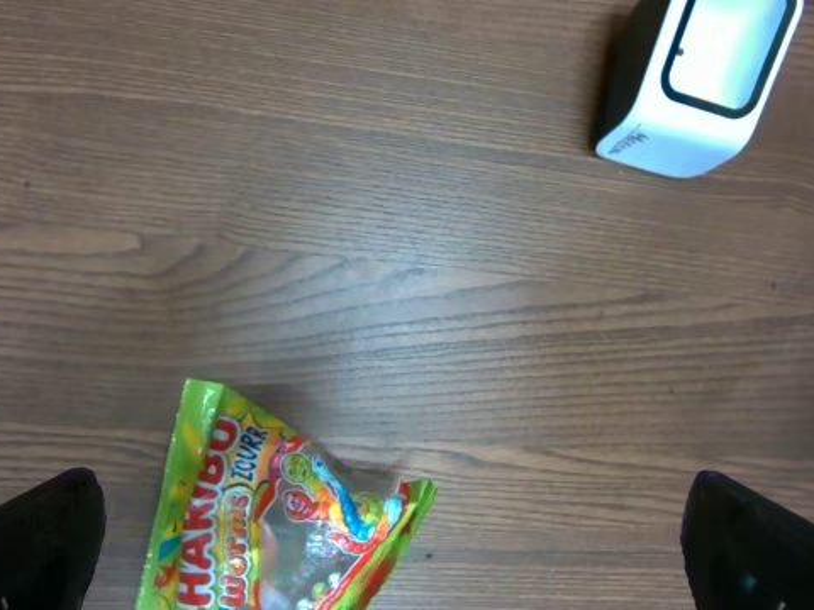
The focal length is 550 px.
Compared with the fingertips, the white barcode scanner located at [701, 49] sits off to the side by 7.8 inches to the right.
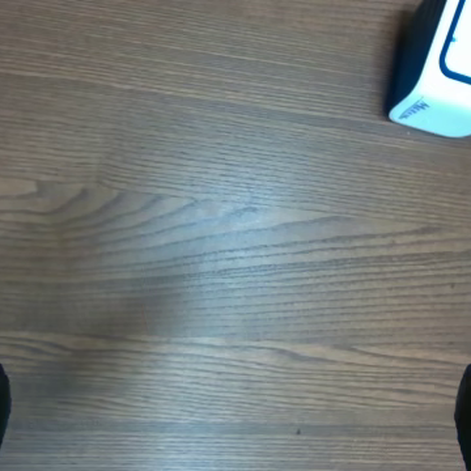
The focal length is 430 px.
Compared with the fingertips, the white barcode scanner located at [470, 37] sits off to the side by 7.8 inches to the right.
